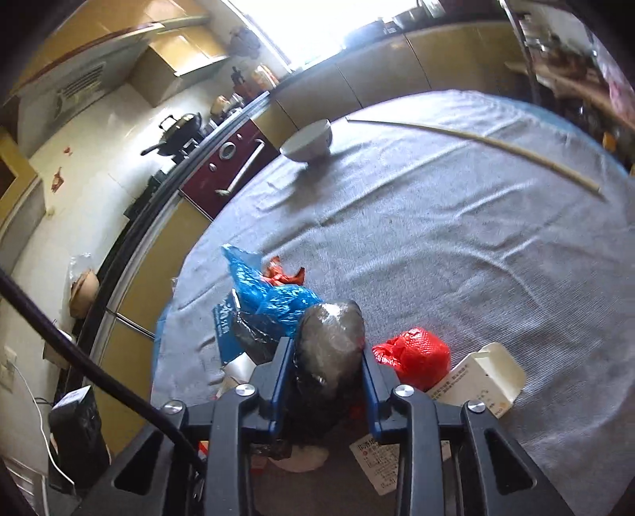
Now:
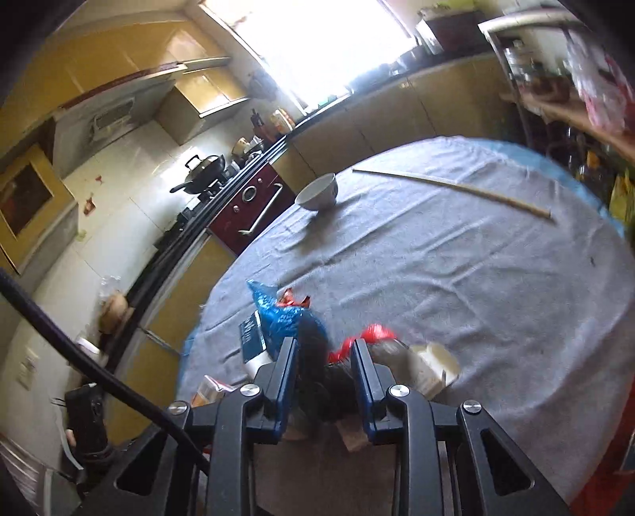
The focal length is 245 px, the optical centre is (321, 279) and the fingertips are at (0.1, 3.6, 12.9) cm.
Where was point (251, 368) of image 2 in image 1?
[234, 365]
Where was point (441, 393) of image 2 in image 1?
[505, 415]
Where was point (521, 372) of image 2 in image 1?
[590, 384]
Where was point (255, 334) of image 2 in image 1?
[235, 322]
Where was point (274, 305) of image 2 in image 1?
[258, 280]
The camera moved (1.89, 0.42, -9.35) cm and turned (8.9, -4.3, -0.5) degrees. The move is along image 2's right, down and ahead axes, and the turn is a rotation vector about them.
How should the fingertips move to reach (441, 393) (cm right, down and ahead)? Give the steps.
Same point in image 1: (505, 415)
Lens distortion: too large to triangulate
Depth by eye ≈ 17.8 cm
Right of the camera ≈ 10.5 cm
Down from the camera ≈ 10.0 cm
Offset = (right, down, depth) - fingertips = (10.5, 10.0, 17.8) - (0.1, 3.6, 12.9) = (10.4, 6.4, 4.9) cm
Between the fingers? no
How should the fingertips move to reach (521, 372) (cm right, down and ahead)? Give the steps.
Same point in image 1: (590, 384)
Lens distortion: too large to triangulate
Depth by eye ≈ 14.1 cm
Right of the camera ≈ 16.6 cm
Down from the camera ≈ 7.7 cm
Offset = (right, down, depth) - fingertips = (16.6, 7.7, 14.1) - (0.1, 3.6, 12.9) = (16.5, 4.1, 1.2) cm
Between the fingers? no
